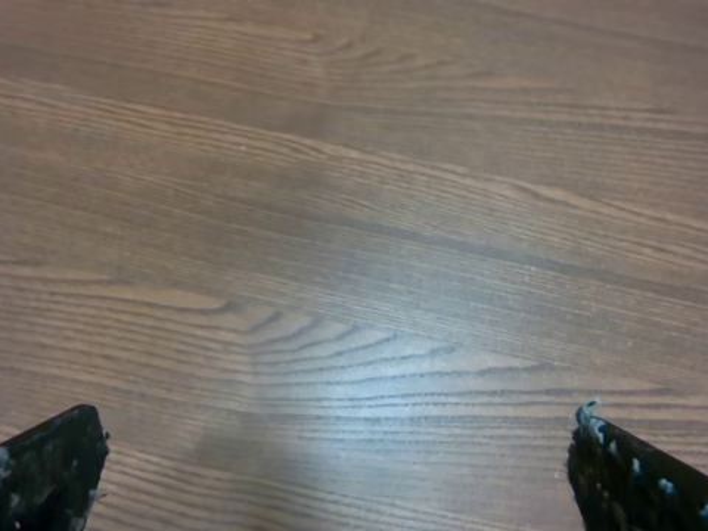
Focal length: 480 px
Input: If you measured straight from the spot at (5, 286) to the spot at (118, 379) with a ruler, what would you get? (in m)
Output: 0.118 meters
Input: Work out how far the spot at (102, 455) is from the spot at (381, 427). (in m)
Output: 0.282 meters
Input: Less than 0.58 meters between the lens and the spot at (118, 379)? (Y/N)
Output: Y
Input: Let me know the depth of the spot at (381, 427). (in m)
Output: 0.356 meters
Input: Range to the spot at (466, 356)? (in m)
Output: 0.381 meters
